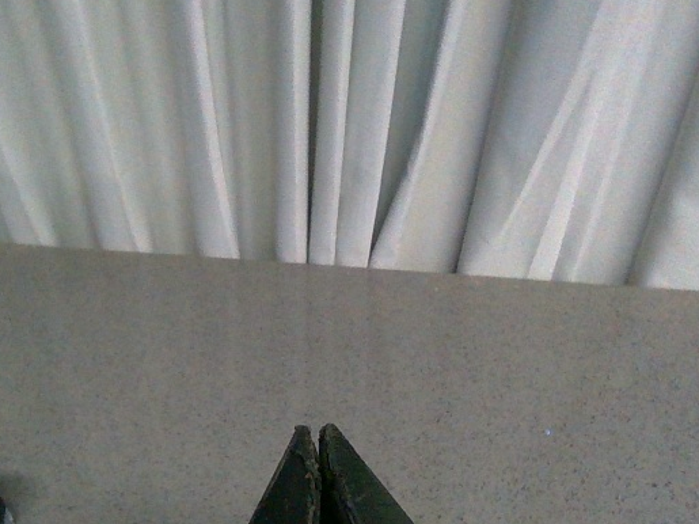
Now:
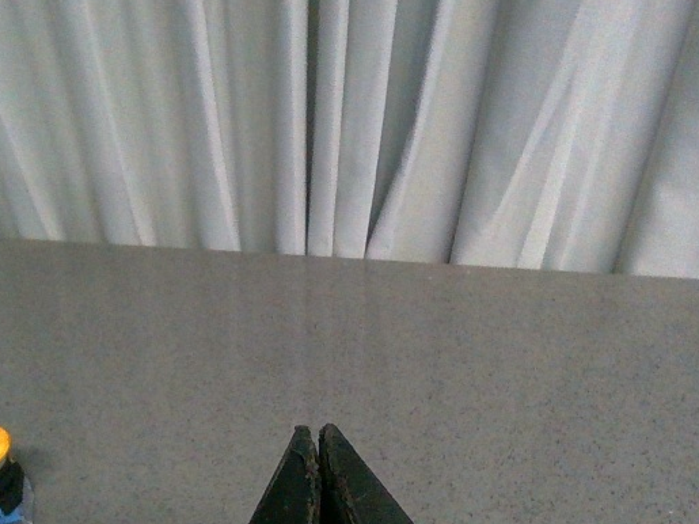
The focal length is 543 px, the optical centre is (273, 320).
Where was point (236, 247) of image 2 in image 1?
[235, 255]
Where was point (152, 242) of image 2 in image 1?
[148, 248]
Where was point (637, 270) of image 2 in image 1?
[653, 283]
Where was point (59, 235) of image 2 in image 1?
[51, 240]
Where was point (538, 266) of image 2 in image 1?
[549, 278]
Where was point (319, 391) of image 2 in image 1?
[321, 412]
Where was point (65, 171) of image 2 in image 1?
[58, 174]
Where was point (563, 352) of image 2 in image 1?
[578, 371]
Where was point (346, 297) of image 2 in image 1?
[349, 310]
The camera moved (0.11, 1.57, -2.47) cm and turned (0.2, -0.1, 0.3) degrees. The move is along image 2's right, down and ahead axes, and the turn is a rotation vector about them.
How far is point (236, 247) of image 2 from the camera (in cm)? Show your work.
Same point in image 1: (235, 255)
Lens distortion: small
Corrected for the turn = (235, 255) rotated by (-0.2, 0.1, -0.3) degrees = (236, 257)
Parallax in y = 257 - 247 = 10 px
Pixels from centre = 257 - 320 = -63 px
Depth = (focal length * move down - pixels from centre * move ahead) / parallax = (543 * 1.57 - (-63) * (-2.47)) / 10 = (852.51 - 155.61) / 10 = 696.9 / 10 = 69.7 cm
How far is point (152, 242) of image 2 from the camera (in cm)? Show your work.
Same point in image 1: (148, 248)
Lens distortion: small
Corrected for the turn = (148, 248) rotated by (-0.2, 0.1, -0.3) degrees = (149, 251)
Parallax in y = 251 - 242 = 9 px, too small to triangulate
Depth ~ 74.2 cm
